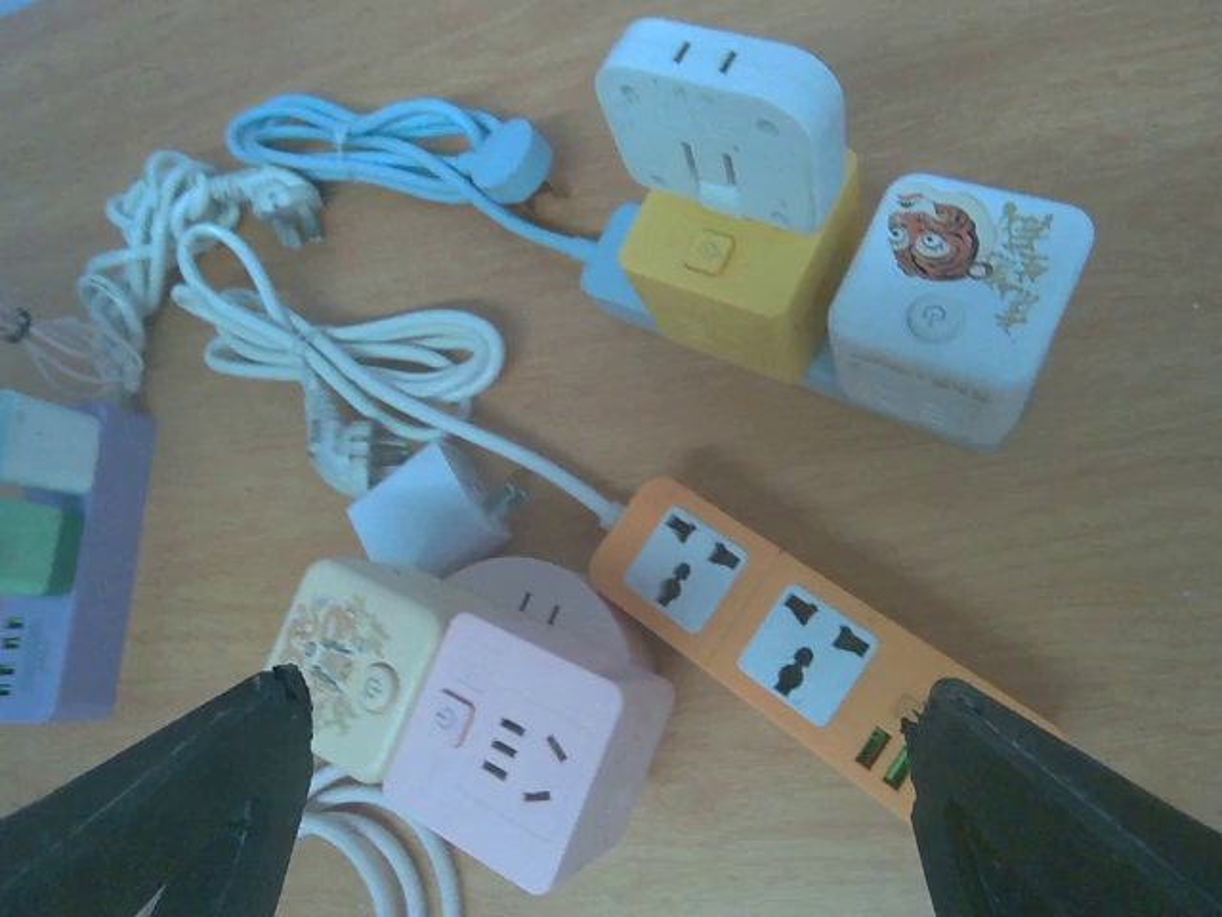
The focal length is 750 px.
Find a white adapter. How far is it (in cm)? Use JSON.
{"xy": [728, 123], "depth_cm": 18.7}
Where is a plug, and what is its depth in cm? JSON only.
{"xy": [531, 736], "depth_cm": 20.7}
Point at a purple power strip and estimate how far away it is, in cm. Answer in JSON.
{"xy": [62, 648], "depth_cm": 34.8}
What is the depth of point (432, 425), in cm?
32.7
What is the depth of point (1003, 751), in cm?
7.2
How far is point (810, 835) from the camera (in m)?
0.256
